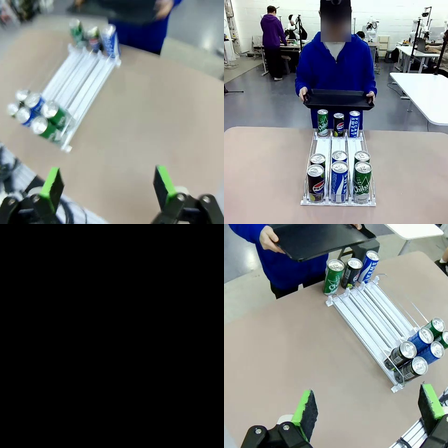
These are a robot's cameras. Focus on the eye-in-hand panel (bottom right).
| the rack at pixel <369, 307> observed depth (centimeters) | 68.2 |
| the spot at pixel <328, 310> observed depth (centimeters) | 64.9 |
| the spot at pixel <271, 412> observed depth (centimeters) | 47.8 |
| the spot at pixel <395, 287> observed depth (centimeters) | 76.5 |
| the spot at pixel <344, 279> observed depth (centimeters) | 67.3 |
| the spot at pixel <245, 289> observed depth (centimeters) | 164.5 |
